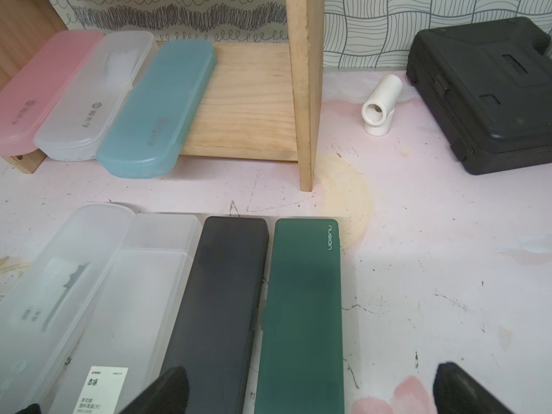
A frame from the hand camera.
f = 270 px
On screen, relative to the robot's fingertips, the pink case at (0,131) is higher.
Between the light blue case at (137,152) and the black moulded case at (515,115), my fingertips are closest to the light blue case.
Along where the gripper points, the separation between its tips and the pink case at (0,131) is 23cm.
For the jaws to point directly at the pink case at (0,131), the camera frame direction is up.
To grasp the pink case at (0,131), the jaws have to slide left.
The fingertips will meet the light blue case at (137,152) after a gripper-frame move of 17cm to the left, 3cm up and 20cm forward.
